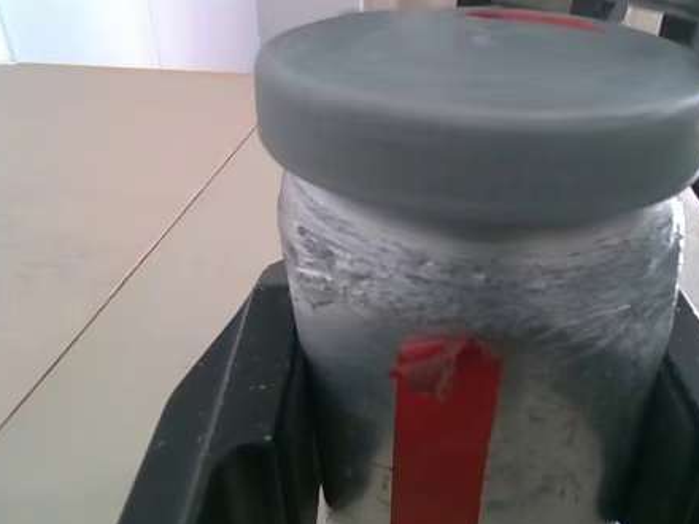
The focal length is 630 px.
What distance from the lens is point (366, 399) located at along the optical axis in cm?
6.5

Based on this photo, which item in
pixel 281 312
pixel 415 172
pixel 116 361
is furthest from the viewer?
pixel 116 361

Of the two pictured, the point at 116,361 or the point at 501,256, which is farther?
the point at 116,361

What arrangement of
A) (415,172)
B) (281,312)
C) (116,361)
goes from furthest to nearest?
1. (116,361)
2. (281,312)
3. (415,172)

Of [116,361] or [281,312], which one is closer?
[281,312]

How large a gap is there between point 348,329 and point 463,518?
0.083 ft

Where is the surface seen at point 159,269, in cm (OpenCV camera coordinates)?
(-11.9, 0.4, 40.2)

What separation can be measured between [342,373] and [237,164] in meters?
0.48

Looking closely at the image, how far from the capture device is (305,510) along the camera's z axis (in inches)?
2.80

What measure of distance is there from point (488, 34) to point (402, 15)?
0.01 meters

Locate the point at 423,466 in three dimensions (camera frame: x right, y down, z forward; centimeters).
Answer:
(0.8, 2.1, 6.5)

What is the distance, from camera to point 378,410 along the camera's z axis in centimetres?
6.5

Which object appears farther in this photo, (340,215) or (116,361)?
(116,361)

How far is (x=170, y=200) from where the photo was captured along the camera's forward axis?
1.559ft

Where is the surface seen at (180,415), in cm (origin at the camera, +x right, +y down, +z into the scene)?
(-1.7, 1.5, 6.4)

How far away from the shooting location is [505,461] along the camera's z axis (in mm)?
64

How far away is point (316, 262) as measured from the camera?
2.46 inches

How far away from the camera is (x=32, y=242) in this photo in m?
0.43

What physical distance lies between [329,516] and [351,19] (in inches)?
2.48

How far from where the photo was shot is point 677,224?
61 mm

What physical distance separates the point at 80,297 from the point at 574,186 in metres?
0.37

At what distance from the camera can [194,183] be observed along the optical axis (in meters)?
0.50
